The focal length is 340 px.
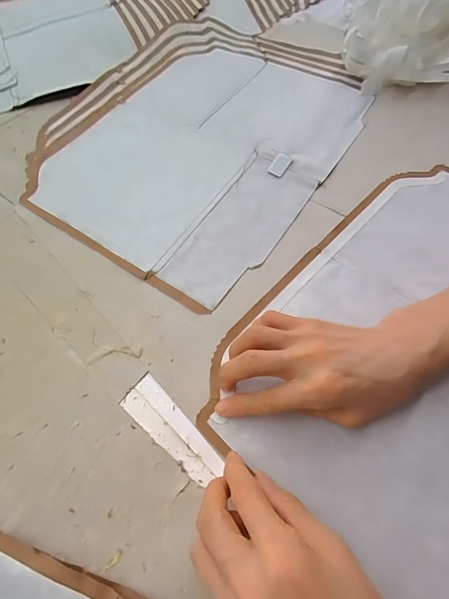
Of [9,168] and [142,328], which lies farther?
[9,168]

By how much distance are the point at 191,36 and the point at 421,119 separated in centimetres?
41.0

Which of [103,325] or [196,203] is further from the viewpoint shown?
[196,203]

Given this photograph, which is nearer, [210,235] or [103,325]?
[103,325]

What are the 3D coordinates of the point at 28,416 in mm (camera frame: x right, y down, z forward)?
(-163, 97, 282)

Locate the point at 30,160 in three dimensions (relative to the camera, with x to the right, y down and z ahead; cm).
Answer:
(-25.5, -18.3, 44.7)

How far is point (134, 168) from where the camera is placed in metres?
0.422

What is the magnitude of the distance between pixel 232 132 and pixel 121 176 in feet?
0.532

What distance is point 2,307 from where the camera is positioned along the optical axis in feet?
1.106

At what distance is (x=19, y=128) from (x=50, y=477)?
476 millimetres

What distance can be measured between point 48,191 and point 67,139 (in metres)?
0.110

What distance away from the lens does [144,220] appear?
381 millimetres

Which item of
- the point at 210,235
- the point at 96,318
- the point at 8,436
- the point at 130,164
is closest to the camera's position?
the point at 8,436

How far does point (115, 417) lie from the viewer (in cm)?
27.9

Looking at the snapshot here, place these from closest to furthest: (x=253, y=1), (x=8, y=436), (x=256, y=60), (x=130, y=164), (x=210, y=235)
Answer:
(x=8, y=436)
(x=210, y=235)
(x=130, y=164)
(x=256, y=60)
(x=253, y=1)

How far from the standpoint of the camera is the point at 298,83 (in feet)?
1.719

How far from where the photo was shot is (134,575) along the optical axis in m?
0.225

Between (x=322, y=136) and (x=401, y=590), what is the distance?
0.466 m

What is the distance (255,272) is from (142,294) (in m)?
0.115

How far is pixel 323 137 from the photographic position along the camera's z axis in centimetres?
45.1

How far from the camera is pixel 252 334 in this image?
0.835ft

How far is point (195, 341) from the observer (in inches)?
12.16

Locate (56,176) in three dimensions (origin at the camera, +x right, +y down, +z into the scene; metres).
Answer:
(-0.210, -0.153, 0.424)
